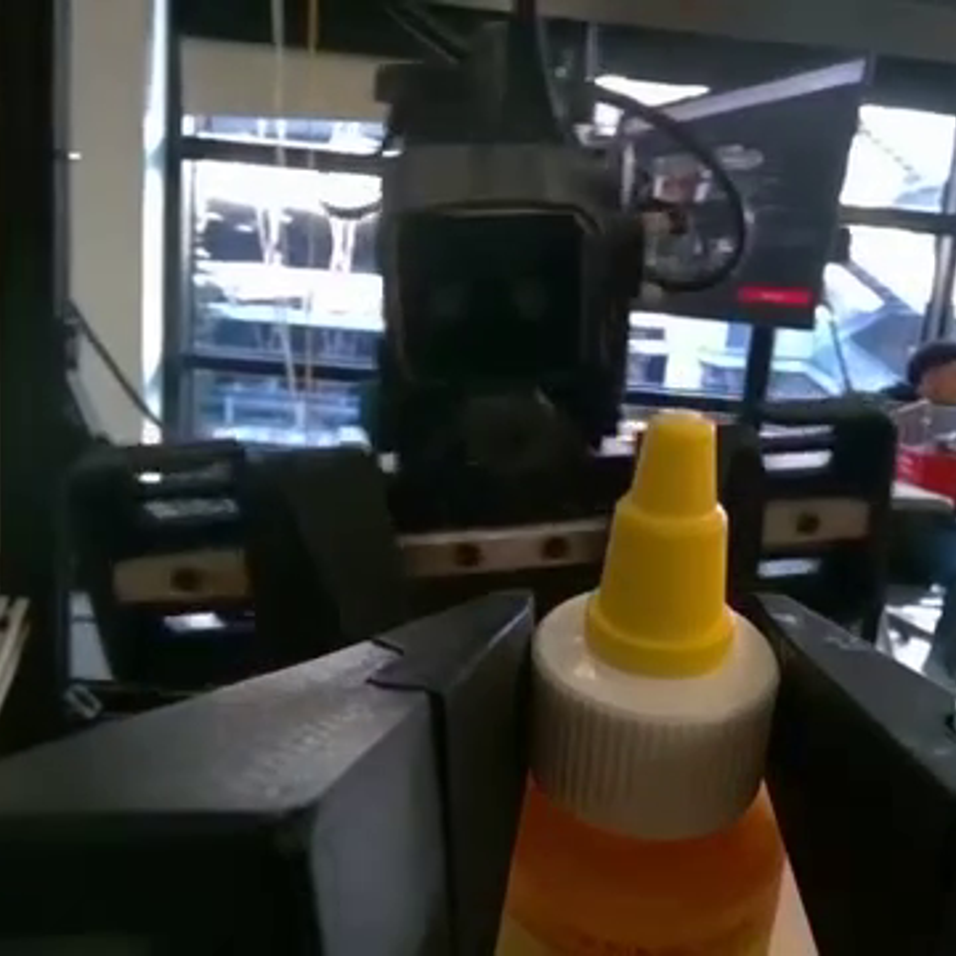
From the orange bottle at 649,845 to the pointed yellow cap at 662,625 it is 0.022 m.
The distance from the camera to the orange bottle at 649,845 is 0.086 m.
Physically, the pointed yellow cap at 662,625 is about 0.025 m in length.
A gripper closing on the pointed yellow cap at 662,625 needs an opening of about 0.012 m.
